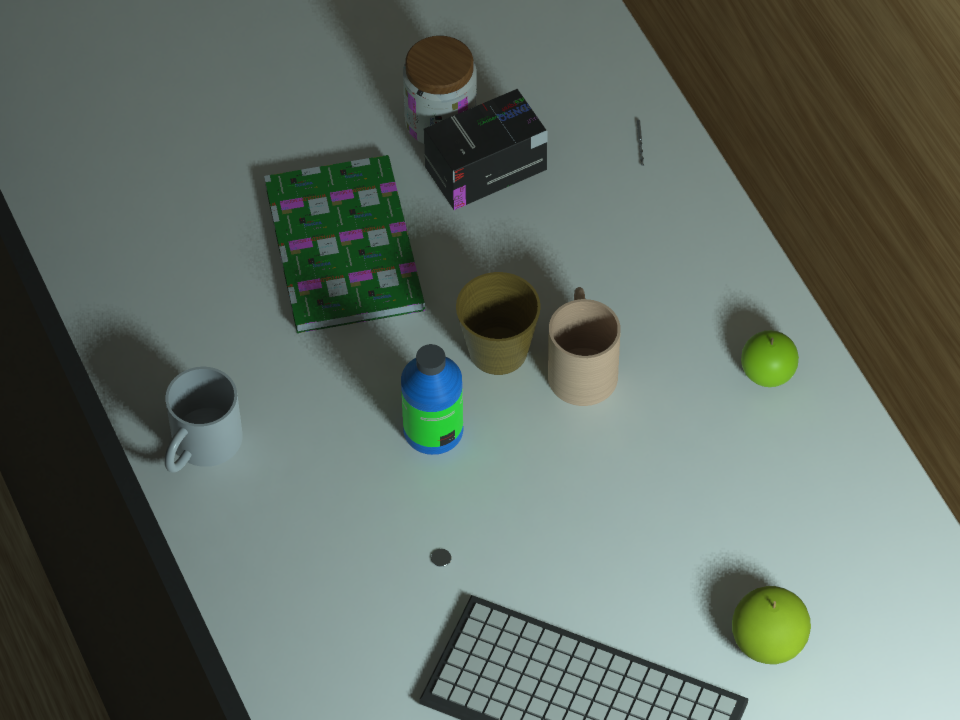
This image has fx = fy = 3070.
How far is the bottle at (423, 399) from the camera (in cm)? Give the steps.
Physical size ≈ 6.2 cm
Opposite edges: (402, 399), (462, 399)
Apparent size = 462 − 402 = 60 px
Depth = focal length × physical size ÷ apparent size = 3070 × 6.2 ÷ 60 = 317.2 cm
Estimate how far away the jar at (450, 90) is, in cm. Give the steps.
Physical size ≈ 8.0 cm
Opposite edges: (404, 90), (476, 90)
Apparent size = 476 − 404 = 72 px
Depth = focal length × physical size ÷ apparent size = 3070 × 8.0 ÷ 72 = 341.1 cm
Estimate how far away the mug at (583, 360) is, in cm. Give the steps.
Physical size ≈ 11.4 cm
Opposite edges: (581, 405), (586, 299)
Apparent size = √((586 − 581)² + (405 − 299)²) = 106 px
Depth = focal length × physical size ÷ apparent size = 3070 × 11.4 ÷ 106 = 330.2 cm
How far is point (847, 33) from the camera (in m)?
3.678
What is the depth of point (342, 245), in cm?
336.8
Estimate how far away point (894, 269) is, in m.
3.813
